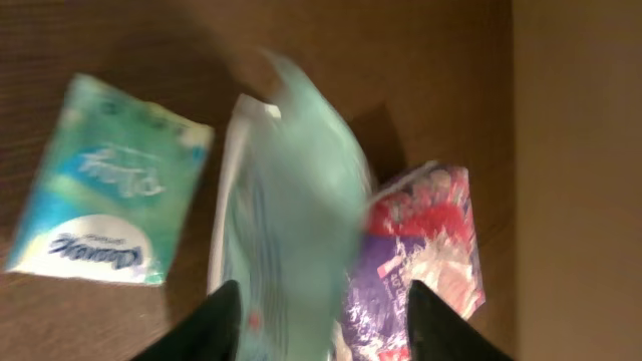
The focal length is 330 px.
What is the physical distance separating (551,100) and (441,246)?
253 mm

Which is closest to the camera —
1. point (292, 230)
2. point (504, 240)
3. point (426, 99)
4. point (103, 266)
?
point (103, 266)

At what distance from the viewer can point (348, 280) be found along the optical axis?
176mm

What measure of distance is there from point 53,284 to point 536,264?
18.18 inches

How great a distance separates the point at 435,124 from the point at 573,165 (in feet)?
0.58

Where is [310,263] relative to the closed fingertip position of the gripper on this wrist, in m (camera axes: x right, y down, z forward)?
(-0.004, 0.008, 0.072)

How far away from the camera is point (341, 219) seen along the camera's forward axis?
177 millimetres

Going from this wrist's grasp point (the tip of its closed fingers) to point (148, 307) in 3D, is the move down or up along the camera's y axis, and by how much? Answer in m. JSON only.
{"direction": "down", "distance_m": 0.032}

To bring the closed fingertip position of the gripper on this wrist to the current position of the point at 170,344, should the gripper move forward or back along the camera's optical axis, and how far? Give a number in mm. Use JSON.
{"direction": "back", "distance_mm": 34}

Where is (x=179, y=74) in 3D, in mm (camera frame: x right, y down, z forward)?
(-71, -53, 164)

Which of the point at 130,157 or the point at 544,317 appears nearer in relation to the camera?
the point at 130,157

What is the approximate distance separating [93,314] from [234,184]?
91 millimetres

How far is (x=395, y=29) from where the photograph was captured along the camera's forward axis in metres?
0.25

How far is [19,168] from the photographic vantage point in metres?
0.14

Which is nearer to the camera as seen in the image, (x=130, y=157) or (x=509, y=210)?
(x=130, y=157)

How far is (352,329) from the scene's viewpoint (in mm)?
182

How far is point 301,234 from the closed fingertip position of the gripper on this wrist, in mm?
76

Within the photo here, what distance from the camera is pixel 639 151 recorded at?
0.976 ft

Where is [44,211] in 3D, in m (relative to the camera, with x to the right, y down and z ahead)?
(-0.100, 0.012, 0.117)

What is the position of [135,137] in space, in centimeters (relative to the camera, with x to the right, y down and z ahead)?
(-7.4, -1.7, 13.1)

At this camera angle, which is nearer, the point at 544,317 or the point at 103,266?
the point at 103,266

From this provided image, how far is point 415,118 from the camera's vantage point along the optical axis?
0.27 metres

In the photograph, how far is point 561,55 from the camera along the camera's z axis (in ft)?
1.06

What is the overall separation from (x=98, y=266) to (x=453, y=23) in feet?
1.02

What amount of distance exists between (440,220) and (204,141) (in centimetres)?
14.2

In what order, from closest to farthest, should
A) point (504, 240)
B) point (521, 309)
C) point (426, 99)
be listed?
point (426, 99) < point (504, 240) < point (521, 309)

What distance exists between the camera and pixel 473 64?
0.31 meters
